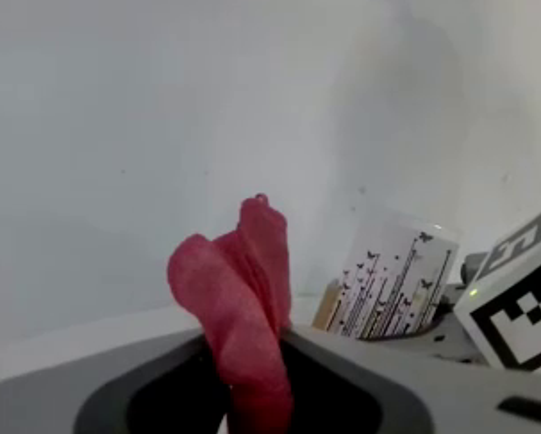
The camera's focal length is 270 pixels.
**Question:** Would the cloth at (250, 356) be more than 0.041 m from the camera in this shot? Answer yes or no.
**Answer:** Yes.

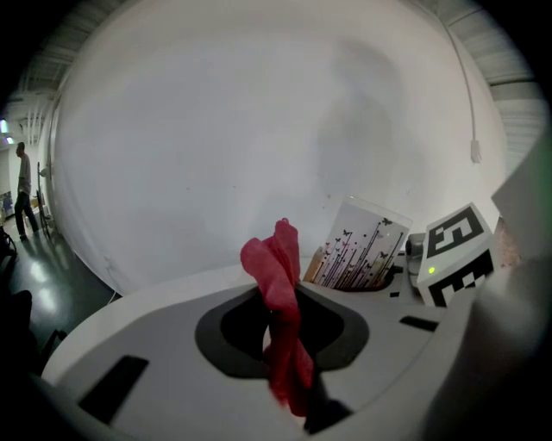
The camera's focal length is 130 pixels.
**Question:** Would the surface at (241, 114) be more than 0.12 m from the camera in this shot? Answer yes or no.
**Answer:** Yes.

